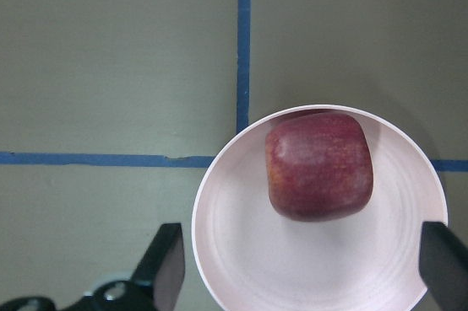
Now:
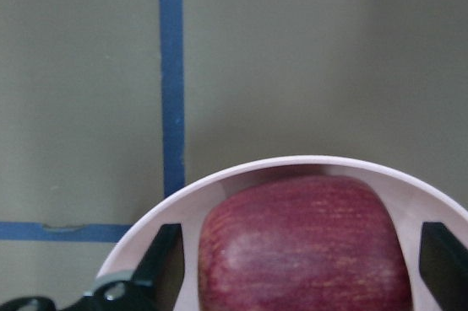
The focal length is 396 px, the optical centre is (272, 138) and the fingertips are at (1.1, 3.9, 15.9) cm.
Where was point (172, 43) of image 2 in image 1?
[244, 49]
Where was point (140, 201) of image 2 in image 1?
[223, 139]
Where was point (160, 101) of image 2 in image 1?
[236, 81]
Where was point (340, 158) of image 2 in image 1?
[338, 106]
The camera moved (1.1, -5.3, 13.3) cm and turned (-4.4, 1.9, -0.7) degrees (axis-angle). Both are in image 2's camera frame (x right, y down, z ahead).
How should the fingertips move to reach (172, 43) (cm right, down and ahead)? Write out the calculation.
Match in image 1: (244, 49)
Lens distortion: small
With the camera's turn undone = (244, 49) rotated by (4.4, -1.9, 0.7) degrees = (231, 16)
Parallax in x = 231 - 172 = 59 px
Pixels from centre = 231 - 272 = -41 px
Depth = (focal length * move right - pixels from centre * move ahead) / parallax = (396 * 1.1 - (-41) * 13.3) / 59 = (435.6 - (-545.3)) / 59 = 980.9 / 59 = 16.6 cm
Right of the camera = (x - centre x) * depth / focal length = (172 - 272) * 16.6 / 396 = -4.2 cm
Down from the camera = (y - centre y) * depth / focal length = (43 - 138) * 16.6 / 396 = -4.0 cm
From the fingertips = (right, down, depth) - fingertips = (-4.2, -4.0, 16.6) - (1.1, 3.9, 15.9) = (-5.3, -7.9, 0.7) cm
Between the fingers? no
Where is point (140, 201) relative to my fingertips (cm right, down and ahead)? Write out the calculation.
Match in image 1: (223, 139)
Lens distortion: small
With the camera's turn undone = (223, 139) rotated by (4.4, -1.9, 0.7) degrees = (210, 108)
Parallax in y = 108 - 201 = -93 px
Pixels from centre = 108 - 138 = -30 px
Depth = (focal length * move down - pixels from centre * move ahead) / parallax = (396 * (-5.3) - (-30) * 13.3) / (-93) = (-2098.8 - (-399)) / (-93) = -1699.8 / (-93) = 18.3 cm
Right of the camera = (x - centre x) * depth / focal length = (140 - 272) * 18.3 / 396 = -6.1 cm
Down from the camera = (y - centre y) * depth / focal length = (201 - 138) * 18.3 / 396 = 2.9 cm
From the fingertips = (right, down, depth) - fingertips = (-6.1, 2.9, 18.3) - (1.1, 3.9, 15.9) = (-7.2, -1.0, 2.4) cm
Between the fingers? no
